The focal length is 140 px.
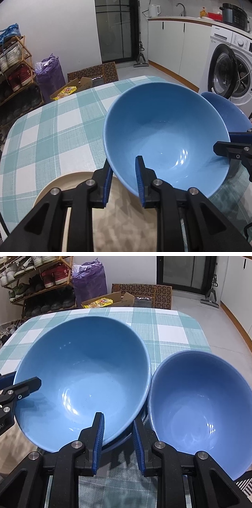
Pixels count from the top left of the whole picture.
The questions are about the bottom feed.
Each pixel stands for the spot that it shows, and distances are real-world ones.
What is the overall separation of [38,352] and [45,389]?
0.183ft

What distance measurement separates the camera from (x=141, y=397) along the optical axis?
12.4cm

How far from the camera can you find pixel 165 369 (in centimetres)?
16.7

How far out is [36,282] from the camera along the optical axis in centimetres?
79.9

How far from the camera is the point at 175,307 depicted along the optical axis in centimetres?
135.1

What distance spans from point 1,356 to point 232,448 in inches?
25.26

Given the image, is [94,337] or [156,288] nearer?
[94,337]

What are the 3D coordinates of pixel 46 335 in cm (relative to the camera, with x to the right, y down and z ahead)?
(-11.2, -6.6, 17.3)

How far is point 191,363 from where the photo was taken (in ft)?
0.622

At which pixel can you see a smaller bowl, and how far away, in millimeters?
(204, 407), 207 millimeters

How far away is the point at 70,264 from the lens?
76.7cm

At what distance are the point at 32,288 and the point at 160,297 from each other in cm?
105.5

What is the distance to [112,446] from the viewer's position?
118mm

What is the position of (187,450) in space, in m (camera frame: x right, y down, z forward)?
(0.091, 0.100, 0.179)

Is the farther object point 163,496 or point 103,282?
point 103,282

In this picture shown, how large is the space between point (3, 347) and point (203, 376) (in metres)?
0.617

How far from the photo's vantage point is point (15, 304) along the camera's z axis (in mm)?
930

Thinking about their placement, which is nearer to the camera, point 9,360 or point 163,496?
point 163,496
